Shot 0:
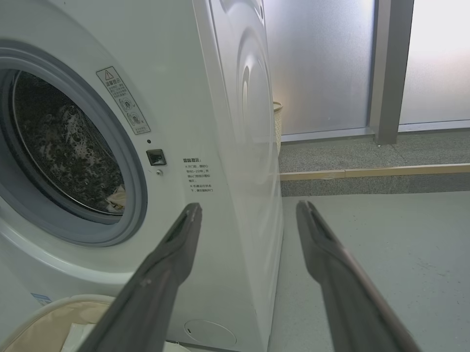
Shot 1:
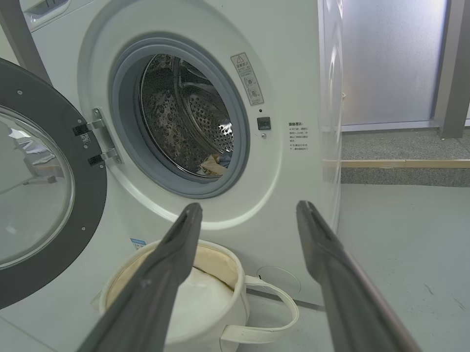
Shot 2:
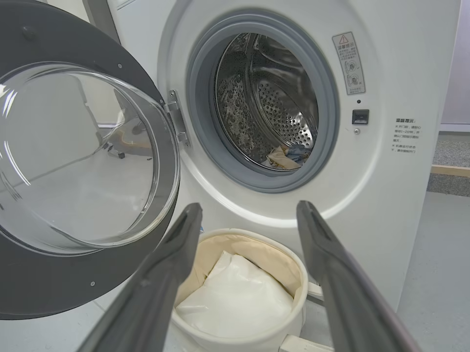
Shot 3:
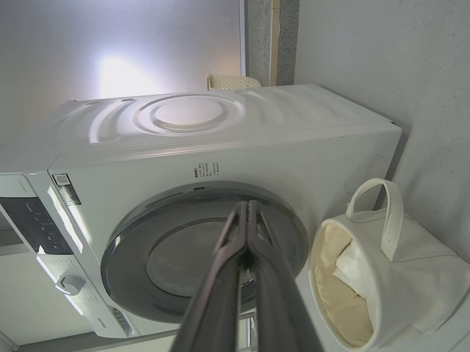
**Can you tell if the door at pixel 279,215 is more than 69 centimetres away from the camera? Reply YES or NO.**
NO

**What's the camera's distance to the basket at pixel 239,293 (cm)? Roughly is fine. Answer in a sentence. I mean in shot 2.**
The range from the camera to the basket at pixel 239,293 is 56 centimetres.

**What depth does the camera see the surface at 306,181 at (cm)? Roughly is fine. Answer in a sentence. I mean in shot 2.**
The z-distance from the camera to the surface at 306,181 is 46 centimetres.

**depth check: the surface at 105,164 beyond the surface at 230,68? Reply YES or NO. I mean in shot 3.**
NO

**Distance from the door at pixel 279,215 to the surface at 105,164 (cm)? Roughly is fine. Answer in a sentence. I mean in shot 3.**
Measured point to point, the surface at 105,164 and the door at pixel 279,215 are 33 centimetres apart.

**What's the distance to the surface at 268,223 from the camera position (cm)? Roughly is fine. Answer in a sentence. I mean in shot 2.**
The surface at 268,223 appears at a camera distance of 55 centimetres.

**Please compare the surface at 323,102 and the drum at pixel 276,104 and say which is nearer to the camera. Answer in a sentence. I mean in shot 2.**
For the surface at 323,102 versus the drum at pixel 276,104, closer to the camera is the surface at 323,102.

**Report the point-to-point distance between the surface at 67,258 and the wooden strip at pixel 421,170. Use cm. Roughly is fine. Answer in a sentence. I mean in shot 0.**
Measured point to point, the surface at 67,258 and the wooden strip at pixel 421,170 are 113 centimetres apart.

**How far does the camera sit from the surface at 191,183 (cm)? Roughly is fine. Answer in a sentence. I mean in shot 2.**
The surface at 191,183 appears at a camera distance of 67 centimetres.

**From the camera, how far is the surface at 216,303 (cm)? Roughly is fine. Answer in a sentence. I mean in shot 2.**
The estimated depth of the surface at 216,303 from the camera is 55 centimetres.

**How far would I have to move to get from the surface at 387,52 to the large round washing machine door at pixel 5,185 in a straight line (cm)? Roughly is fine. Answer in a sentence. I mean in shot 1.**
The 3D distance between the surface at 387,52 and the large round washing machine door at pixel 5,185 comes to 136 centimetres.

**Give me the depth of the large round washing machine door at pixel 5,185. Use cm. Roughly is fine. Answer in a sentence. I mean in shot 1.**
The large round washing machine door at pixel 5,185 is at a depth of 45 centimetres.

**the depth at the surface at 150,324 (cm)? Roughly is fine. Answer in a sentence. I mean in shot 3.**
The image puts the surface at 150,324 at a depth of 69 centimetres.

